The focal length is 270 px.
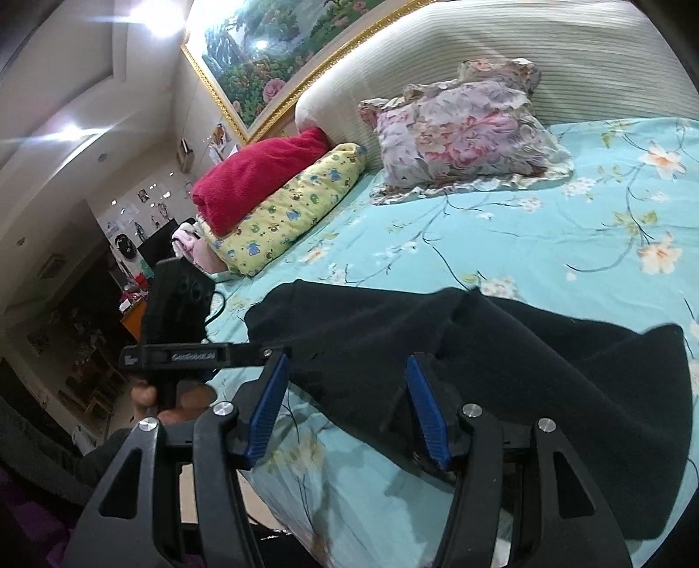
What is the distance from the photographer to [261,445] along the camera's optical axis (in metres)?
0.074

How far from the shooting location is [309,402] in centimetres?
26.4

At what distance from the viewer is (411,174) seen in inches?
21.01

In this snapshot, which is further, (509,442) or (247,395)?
(247,395)

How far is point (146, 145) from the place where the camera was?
2.115 meters

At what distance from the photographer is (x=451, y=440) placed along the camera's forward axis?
66 mm

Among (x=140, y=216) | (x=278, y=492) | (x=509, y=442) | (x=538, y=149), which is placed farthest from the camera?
(x=140, y=216)

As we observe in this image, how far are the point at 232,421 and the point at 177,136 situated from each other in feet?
10.542

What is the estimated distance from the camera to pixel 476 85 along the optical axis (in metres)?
0.361

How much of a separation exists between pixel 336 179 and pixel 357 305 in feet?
1.723

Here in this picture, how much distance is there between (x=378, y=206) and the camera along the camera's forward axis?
609 millimetres

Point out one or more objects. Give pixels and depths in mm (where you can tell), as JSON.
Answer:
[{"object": "yellow bolster", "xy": [288, 210], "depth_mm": 698}, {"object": "padded headboard", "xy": [524, 44]}, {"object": "pants", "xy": [546, 358]}, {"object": "flowered pillow", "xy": [463, 127], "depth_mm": 405}, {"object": "red blanket", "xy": [258, 175], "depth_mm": 686}]

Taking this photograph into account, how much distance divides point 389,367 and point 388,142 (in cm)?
52.7

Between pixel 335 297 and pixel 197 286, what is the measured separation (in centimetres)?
17.3

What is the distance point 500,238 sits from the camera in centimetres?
30.7

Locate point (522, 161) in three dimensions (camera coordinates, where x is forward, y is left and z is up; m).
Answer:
(0.356, -0.303, 0.218)

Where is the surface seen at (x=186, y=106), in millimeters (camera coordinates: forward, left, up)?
(1617, 1382, 1563)

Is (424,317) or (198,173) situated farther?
(198,173)
